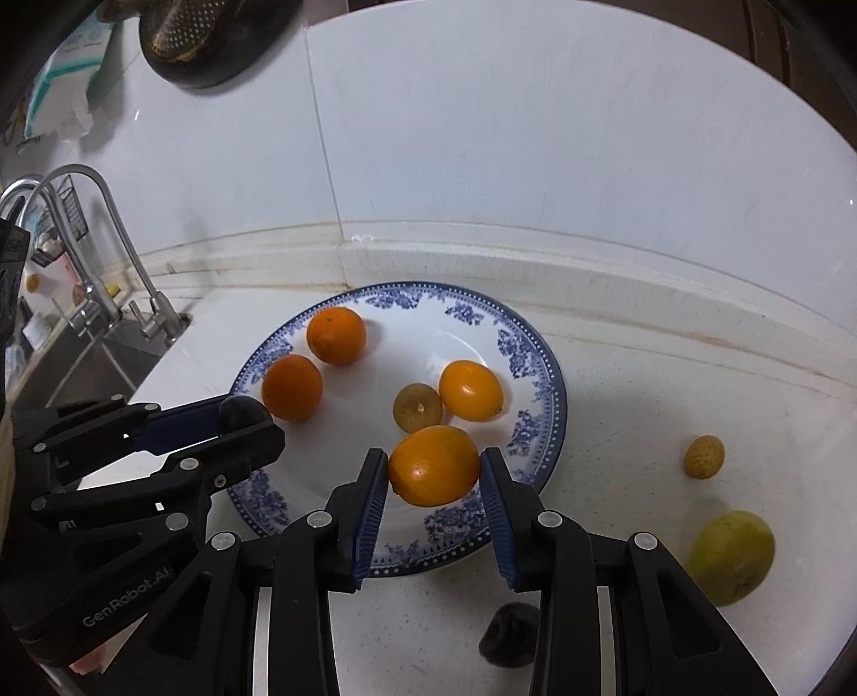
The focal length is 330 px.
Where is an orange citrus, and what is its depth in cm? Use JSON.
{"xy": [434, 464], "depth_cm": 10.9}
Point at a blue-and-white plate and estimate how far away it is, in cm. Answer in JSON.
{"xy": [541, 370], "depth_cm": 19.1}
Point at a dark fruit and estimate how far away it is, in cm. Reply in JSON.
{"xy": [509, 635], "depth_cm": 9.1}
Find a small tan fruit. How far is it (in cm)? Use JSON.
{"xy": [703, 456], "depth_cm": 13.1}
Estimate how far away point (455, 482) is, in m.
0.110
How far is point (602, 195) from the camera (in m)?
0.184
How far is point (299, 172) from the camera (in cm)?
22.8
